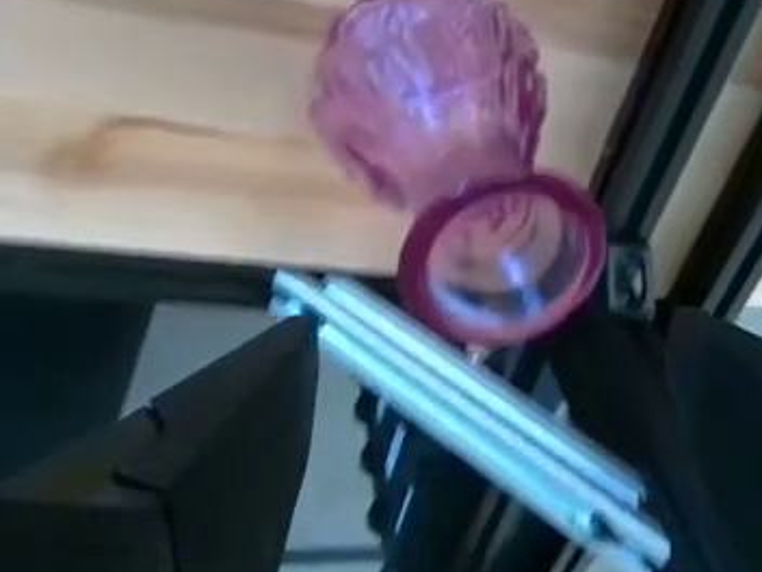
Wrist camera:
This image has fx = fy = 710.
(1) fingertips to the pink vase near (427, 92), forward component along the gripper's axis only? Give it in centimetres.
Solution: 4.9
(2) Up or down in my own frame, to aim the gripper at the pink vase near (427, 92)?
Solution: up
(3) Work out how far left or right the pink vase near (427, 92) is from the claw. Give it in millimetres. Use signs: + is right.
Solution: -11
